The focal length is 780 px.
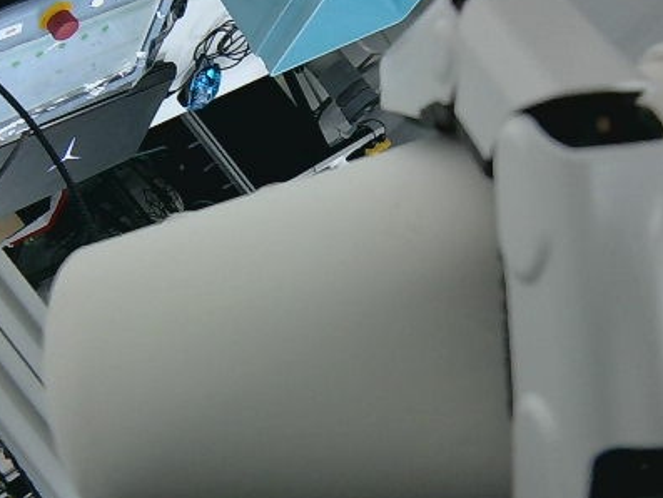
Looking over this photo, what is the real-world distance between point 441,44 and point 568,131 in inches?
1.44

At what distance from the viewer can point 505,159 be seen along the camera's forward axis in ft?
0.284

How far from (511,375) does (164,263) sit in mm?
57

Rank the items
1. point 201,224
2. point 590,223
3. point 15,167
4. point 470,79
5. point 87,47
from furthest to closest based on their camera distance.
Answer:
point 15,167
point 87,47
point 201,224
point 470,79
point 590,223

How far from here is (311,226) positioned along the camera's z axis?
0.114 m

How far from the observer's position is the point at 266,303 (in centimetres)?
11.0

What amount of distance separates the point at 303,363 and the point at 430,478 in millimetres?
24

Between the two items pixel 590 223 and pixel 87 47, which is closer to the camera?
pixel 590 223

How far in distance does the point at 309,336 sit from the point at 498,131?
0.124 feet

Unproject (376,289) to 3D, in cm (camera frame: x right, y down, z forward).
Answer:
(0.6, 0.6, 10.6)

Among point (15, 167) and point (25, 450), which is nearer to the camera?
point (25, 450)

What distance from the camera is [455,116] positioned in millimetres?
115

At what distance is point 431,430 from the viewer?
10.4 cm

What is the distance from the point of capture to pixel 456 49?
0.107 meters

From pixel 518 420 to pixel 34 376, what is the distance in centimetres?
39.8

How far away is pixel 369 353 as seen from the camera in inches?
4.12

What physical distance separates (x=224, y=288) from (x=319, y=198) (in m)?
0.020

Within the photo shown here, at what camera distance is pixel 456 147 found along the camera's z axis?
116 mm

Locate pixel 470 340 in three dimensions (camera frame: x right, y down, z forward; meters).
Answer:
(0.018, 0.012, 0.103)

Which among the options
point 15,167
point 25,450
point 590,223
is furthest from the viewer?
point 15,167

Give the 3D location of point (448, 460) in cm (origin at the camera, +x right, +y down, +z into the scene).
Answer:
(1.6, 2.9, 10.4)

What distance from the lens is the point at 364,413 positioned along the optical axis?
0.345 feet

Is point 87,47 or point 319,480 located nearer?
point 319,480
